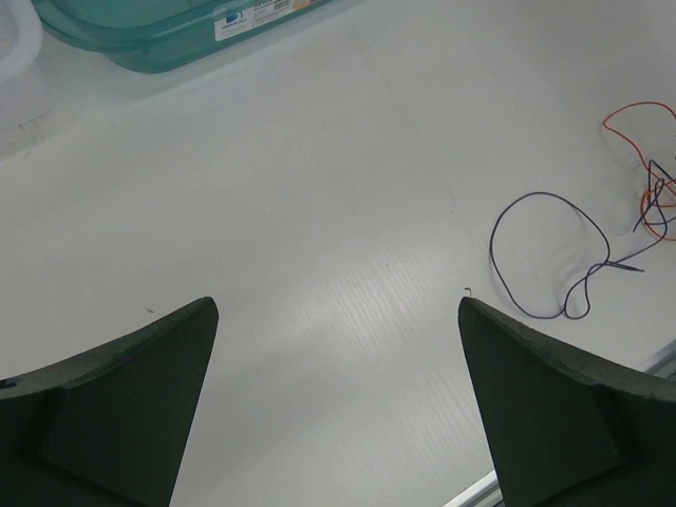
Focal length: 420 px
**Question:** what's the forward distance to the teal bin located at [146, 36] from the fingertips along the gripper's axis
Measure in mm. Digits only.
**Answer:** 247

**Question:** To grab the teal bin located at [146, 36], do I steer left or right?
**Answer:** left

